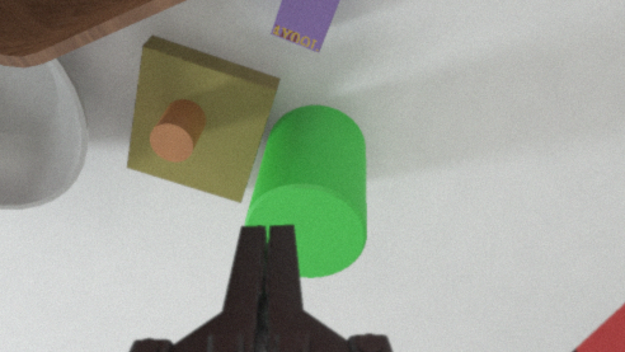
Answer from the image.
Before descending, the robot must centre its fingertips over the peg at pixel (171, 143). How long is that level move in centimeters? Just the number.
7.1
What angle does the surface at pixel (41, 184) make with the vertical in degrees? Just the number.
29
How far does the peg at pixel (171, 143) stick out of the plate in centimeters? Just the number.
2.6
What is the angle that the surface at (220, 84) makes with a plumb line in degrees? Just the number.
90
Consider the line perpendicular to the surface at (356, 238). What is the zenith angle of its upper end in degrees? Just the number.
1
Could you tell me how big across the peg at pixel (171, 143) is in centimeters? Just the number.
2.1
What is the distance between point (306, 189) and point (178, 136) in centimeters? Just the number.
7.1
